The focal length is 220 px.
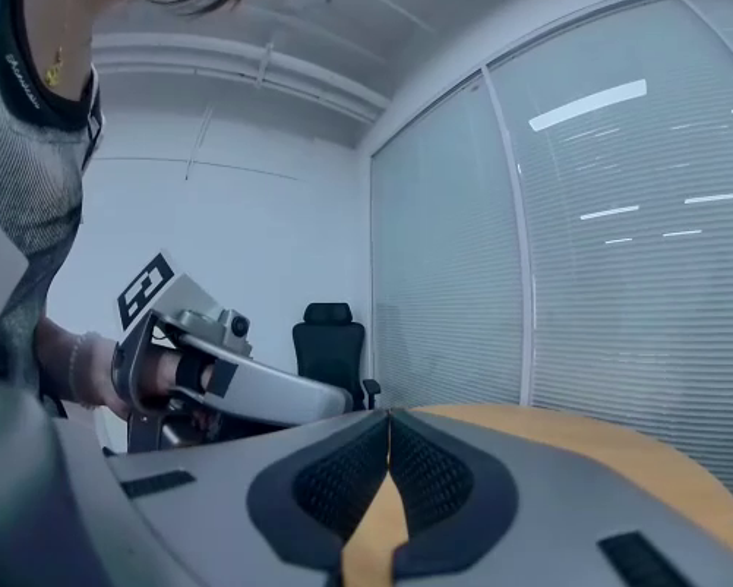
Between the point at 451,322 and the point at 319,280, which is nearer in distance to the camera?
the point at 451,322

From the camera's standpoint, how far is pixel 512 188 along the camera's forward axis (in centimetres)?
75.8

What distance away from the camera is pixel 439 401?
1076mm

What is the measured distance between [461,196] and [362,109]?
1337 mm

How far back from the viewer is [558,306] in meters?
0.627

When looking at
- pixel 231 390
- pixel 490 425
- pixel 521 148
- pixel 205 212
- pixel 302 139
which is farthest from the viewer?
pixel 302 139

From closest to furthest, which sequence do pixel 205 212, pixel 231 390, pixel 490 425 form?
pixel 231 390 → pixel 490 425 → pixel 205 212

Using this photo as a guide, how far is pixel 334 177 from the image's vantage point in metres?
1.845

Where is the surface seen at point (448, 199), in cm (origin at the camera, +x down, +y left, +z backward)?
(-49.3, -42.2, -106.3)

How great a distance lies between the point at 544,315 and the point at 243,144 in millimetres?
2239

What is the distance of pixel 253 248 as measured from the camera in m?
1.516

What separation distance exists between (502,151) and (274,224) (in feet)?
5.011

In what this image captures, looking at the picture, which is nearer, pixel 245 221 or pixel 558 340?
pixel 558 340

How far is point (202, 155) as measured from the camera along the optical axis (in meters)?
1.338

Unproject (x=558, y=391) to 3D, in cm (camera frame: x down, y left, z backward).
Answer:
(35.6, -68.5, -59.5)

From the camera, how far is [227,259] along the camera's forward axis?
4.687 feet

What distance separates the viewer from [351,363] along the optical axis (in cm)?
154.7

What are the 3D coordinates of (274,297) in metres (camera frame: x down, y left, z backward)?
(0.031, 0.671, -1.568)

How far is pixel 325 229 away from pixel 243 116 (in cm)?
124.0

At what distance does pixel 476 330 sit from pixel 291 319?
49.52 inches

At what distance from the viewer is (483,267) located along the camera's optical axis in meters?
0.898

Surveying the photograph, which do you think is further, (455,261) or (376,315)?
(376,315)

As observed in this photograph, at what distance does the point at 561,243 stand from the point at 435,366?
0.830 meters
